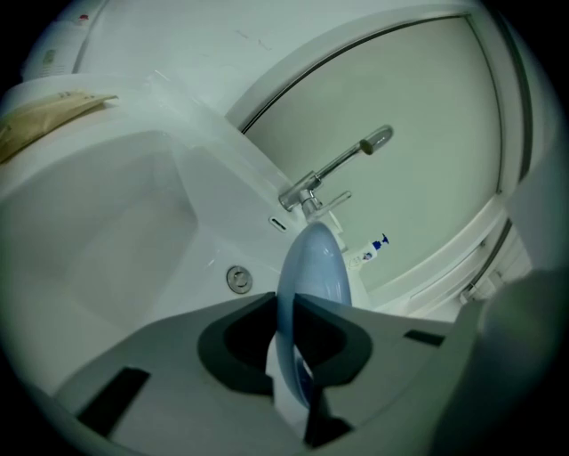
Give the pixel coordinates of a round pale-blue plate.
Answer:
[314, 263]

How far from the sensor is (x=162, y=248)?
0.187 m

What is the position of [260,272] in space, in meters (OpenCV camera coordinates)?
(-0.060, 0.115, 0.331)

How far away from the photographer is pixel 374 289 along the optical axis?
1079 millimetres

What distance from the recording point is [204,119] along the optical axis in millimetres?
224

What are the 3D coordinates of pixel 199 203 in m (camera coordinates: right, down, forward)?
(-0.172, -0.051, 0.247)

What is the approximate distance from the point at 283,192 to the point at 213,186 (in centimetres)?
16.6

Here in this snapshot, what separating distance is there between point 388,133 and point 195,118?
36.3 centimetres

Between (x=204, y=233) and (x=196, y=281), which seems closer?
(x=196, y=281)

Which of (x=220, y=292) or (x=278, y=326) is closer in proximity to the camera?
(x=278, y=326)

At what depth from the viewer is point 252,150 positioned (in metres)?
0.293

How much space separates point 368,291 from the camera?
1102mm

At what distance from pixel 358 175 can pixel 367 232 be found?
0.327 metres

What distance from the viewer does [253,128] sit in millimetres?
390

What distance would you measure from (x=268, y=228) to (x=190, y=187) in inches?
7.25

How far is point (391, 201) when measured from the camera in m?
0.552

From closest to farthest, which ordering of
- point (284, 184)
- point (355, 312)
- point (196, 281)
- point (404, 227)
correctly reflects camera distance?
point (355, 312) < point (196, 281) < point (284, 184) < point (404, 227)

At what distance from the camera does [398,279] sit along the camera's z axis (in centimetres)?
98.2
